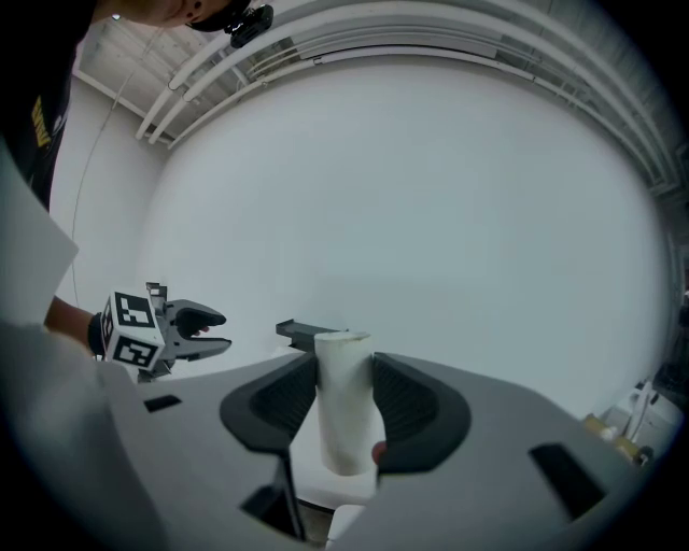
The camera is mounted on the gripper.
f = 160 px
farther one between the surface at x=448, y=342 and the surface at x=262, y=232: The surface at x=262, y=232.
the surface at x=296, y=141 camera distance: 52.5 centimetres.
depth difference (the surface at x=411, y=130 farther than the surface at x=478, y=297): 8.4 centimetres.
spatial distance the surface at x=296, y=141 to the surface at x=216, y=237: 50.9 centimetres.
3D dist the surface at x=411, y=130 to the surface at x=262, y=232: 61.6 centimetres.
the surface at x=345, y=210 depth: 44.3 centimetres.
measured depth of the surface at x=216, y=237: 57.1 centimetres.
